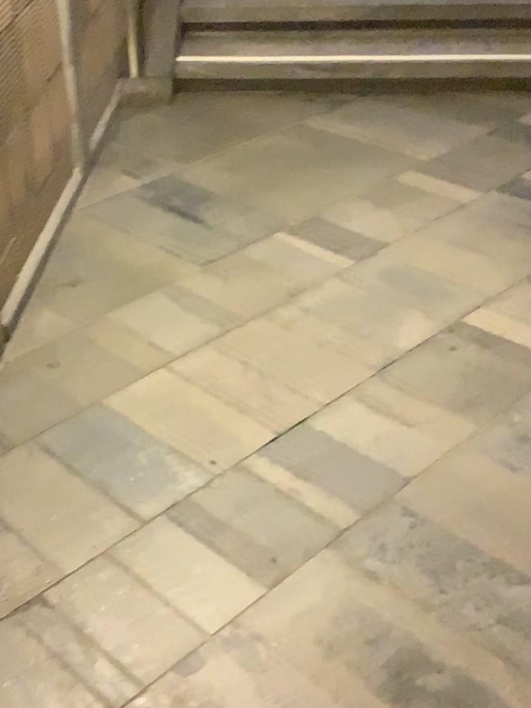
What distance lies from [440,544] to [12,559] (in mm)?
833

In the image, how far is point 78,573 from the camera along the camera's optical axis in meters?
1.92

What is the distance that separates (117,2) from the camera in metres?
4.08

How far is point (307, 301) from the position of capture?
2.80m

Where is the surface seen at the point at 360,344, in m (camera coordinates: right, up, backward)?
(0.24, 0.02, -2.62)

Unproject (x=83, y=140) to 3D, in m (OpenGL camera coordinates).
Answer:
(-0.64, 0.76, -3.52)

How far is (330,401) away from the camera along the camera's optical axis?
240cm

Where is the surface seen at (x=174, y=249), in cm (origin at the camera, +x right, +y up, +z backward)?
(-28, 32, -305)

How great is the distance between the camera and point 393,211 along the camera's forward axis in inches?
130

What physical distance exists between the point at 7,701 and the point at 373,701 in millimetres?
605

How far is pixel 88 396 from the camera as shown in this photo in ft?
7.88

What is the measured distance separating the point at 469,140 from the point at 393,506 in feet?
6.98

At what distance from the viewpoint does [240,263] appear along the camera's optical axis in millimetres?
2986

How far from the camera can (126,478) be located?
7.09 feet

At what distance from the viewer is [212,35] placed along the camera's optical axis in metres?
4.53
